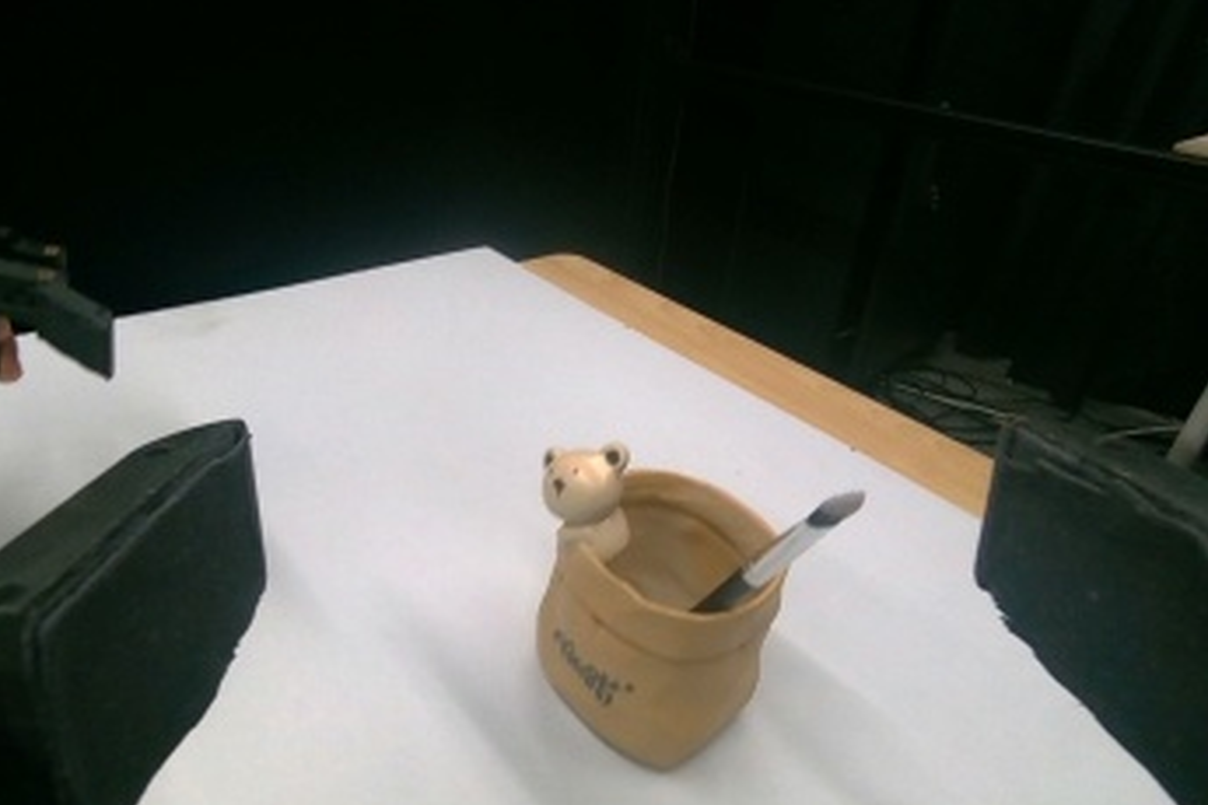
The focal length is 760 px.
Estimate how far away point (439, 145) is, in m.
1.078
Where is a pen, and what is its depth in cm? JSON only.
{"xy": [796, 540], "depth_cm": 18.5}
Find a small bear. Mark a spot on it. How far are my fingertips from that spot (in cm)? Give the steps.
Where the fingertips would meet: pixel (611, 453), depth: about 11.2 cm
Small bear: pixel (582, 474), depth: about 24.8 cm
Ahead = object depth - fingertip depth = 24.8 - 11.2 = 13.6 cm
Right of the fingertips: about 0.2 cm
Down from the fingertips: about 1.7 cm
Distance = sqrt(ahead^2 + right^2 + down^2) = sqrt(13.6^2 + 0.2^2 + 1.7^2) = 13.7 cm
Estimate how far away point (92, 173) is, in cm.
79.3
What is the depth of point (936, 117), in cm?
105.6
